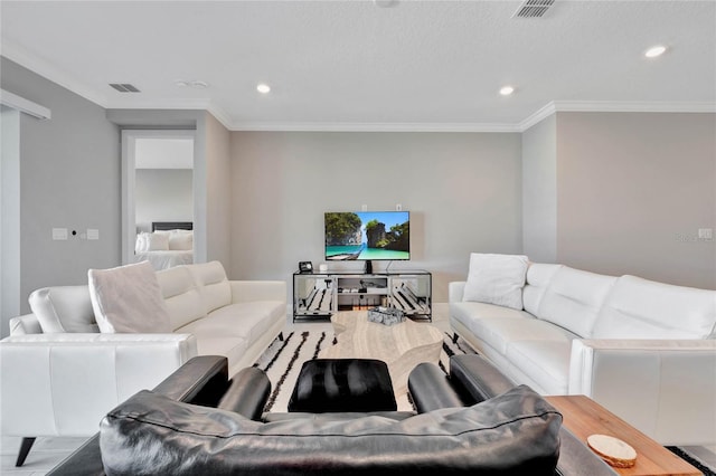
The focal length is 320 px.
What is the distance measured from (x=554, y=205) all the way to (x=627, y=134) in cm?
119

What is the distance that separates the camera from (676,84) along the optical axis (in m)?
3.24

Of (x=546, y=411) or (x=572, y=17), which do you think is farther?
(x=572, y=17)

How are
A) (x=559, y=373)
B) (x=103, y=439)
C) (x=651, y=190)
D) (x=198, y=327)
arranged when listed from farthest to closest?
(x=651, y=190) > (x=198, y=327) > (x=559, y=373) > (x=103, y=439)

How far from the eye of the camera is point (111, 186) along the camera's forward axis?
3.73 meters

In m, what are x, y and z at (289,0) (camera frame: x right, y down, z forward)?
(-0.43, -1.50, 2.04)

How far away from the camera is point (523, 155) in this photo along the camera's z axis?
444 centimetres

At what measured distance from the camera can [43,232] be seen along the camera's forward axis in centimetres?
288

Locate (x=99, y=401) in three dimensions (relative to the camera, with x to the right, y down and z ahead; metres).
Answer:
(-1.14, 0.72, 1.42)

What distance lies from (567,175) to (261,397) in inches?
159

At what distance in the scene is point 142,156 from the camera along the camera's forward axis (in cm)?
588

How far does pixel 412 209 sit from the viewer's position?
445 centimetres

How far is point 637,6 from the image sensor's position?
2.09 m

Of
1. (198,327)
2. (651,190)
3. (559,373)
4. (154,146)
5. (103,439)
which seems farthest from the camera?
(154,146)

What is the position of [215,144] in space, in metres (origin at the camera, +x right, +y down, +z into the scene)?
(-1.74, -1.14, 3.94)

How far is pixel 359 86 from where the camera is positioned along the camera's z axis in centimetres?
322

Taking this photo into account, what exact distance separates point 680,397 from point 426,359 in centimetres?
117

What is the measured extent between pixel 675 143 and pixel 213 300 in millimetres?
5374

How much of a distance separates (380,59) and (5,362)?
9.81 feet

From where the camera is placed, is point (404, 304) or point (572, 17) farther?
point (404, 304)

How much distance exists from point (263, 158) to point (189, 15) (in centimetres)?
229

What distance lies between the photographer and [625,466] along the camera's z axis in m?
0.80
